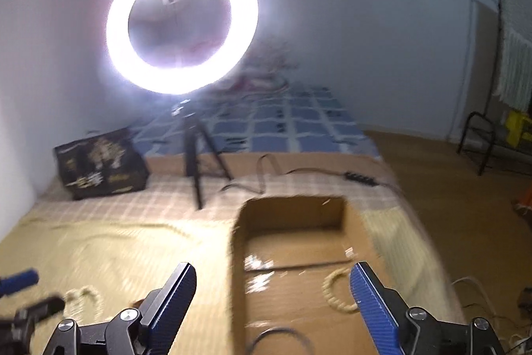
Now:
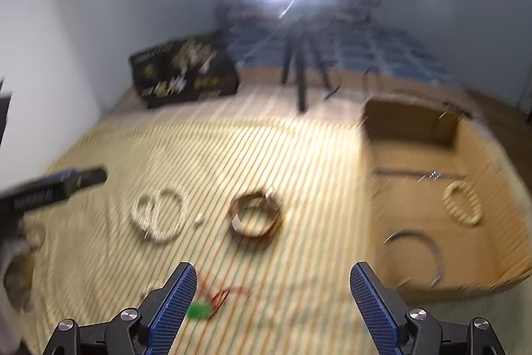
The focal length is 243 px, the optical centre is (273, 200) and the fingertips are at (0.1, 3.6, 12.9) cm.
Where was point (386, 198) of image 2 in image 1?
[259, 298]
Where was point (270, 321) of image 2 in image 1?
out of view
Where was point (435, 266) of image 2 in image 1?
out of view
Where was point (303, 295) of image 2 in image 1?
out of view
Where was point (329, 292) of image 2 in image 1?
out of view
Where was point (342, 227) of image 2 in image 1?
[219, 327]
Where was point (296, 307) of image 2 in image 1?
out of view
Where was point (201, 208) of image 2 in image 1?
[111, 308]
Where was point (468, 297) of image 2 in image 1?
out of view
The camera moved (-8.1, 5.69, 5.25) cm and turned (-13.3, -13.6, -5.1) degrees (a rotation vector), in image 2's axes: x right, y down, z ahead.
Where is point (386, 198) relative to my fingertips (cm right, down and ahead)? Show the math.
Same point in image 1: (259, 298)
Lens distortion: too large to triangulate
Depth ≈ 25.6 cm
Right of the camera ≈ 13.0 cm
Down from the camera ≈ -0.2 cm
Offset = (right, down, depth) - fingertips = (13.0, -0.2, 25.6) - (0.1, 3.6, 12.9) = (12.9, -3.8, 12.7) cm
Between the fingers? no
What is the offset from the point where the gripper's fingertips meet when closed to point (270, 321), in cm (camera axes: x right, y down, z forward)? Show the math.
Same point in image 1: out of view, so can't triangulate
Depth ≈ 19.4 cm
Right of the camera ≈ -0.2 cm
Down from the camera ≈ 10.6 cm
Offset = (right, down, depth) - fingertips = (-0.2, 10.6, 19.4) - (0.1, 3.6, 12.9) = (-0.3, 7.0, 6.5) cm
Between the fingers? no
